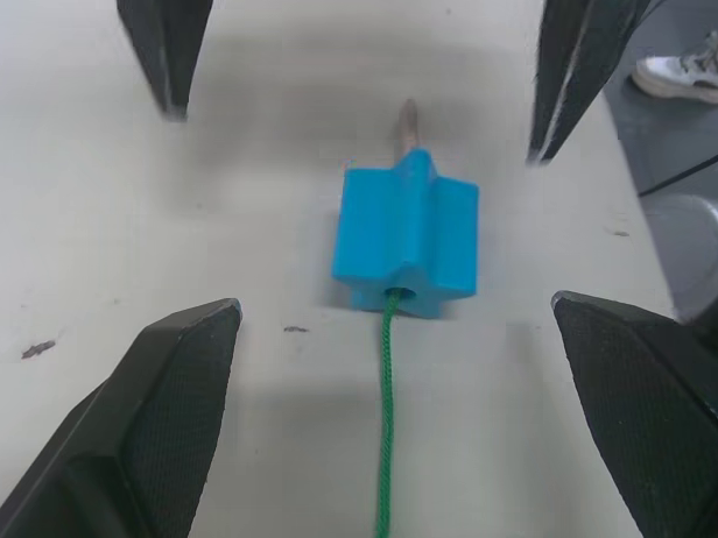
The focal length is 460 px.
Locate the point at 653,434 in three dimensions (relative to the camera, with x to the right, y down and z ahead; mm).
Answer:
(44, 25, 67)

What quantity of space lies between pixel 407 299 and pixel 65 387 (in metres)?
0.08

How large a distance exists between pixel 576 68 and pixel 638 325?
0.05m

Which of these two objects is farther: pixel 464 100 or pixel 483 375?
pixel 464 100

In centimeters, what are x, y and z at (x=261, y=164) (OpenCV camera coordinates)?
(-2.7, -2.9, 12.7)

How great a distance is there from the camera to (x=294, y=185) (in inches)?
4.90

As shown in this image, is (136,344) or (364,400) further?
(364,400)

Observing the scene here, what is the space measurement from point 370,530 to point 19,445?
0.07m

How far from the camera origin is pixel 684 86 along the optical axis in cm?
96.6

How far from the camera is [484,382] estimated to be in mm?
105

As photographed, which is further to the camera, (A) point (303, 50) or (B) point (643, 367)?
(A) point (303, 50)

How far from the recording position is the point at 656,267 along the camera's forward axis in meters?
0.12

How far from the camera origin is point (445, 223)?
96mm

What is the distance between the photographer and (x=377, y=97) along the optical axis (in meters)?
0.14

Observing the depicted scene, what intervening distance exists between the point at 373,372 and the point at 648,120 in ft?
3.70

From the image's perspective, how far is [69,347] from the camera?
102mm

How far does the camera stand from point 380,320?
0.360 ft
